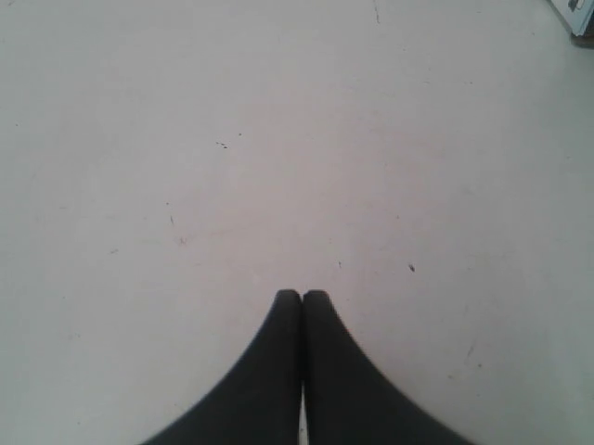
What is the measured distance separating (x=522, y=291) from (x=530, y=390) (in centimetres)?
5.5

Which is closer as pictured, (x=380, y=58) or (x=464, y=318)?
(x=464, y=318)

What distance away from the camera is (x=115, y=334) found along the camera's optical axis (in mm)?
211

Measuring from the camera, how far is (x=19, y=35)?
13.80 inches

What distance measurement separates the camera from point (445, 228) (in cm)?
27.2

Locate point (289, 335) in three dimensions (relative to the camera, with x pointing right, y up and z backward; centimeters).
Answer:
(-0.1, -2.7, -9.1)

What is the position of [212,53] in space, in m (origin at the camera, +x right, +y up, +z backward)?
(-0.066, 0.118, -0.363)

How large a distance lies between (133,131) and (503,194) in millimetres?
240

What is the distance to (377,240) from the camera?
0.857 feet

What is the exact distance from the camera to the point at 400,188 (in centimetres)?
29.1

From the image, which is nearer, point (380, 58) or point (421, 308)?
point (421, 308)

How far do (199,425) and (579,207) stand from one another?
0.990 feet

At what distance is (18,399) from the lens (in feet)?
0.62

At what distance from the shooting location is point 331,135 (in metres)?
0.32

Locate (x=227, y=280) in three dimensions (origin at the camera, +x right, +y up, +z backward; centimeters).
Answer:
(-3.5, -4.0, -23.4)

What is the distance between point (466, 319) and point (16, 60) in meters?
0.34

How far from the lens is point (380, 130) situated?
0.33 metres

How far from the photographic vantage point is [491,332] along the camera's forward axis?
231 millimetres

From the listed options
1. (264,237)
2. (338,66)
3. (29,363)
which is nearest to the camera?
(29,363)

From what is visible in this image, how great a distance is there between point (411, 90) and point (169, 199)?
0.677ft

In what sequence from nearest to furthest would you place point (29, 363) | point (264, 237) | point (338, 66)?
point (29, 363) → point (264, 237) → point (338, 66)

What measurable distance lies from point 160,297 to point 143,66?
195 mm

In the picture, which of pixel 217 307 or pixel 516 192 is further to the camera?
pixel 516 192
